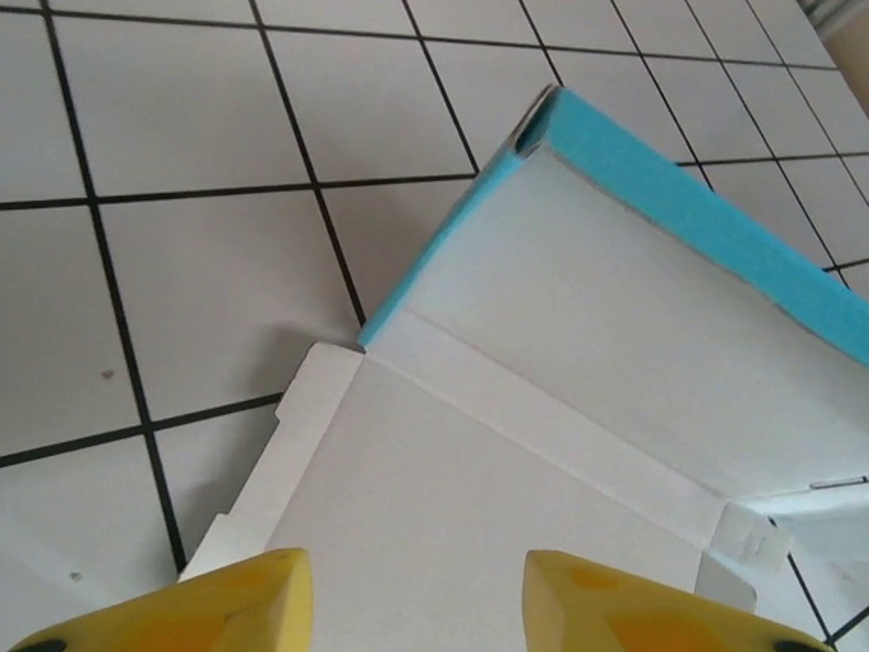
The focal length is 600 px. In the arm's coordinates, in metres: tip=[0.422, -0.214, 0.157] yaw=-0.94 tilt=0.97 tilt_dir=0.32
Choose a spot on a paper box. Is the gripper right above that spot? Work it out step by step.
Paper box: pixel (603, 367)
Spot straight below the gripper: (247, 613)
Error right in the picture ≈ 0.127 m
Error up in the picture ≈ 0.096 m
Picture right, in the arm's axes = (cos(yaw), sin(yaw)) = (cos(-0.94), sin(-0.94)) = (0.590, -0.808)
Picture up, in the arm's axes = (-sin(yaw), cos(yaw)) = (0.808, 0.590)
Move = error right * picture right + error up * picture up = 0.127 * (0.590, -0.808) + 0.096 * (0.808, 0.590) = (0.152, -0.046) m
New position = tip + move = (0.422, -0.214) + (0.152, -0.046) = (0.574, -0.260) m
Length of the move = sqrt(0.152^2 + (-0.046)^2) = 0.159 m
Lined up (within 0.02 m)? 0.159 >= 0.02, so no
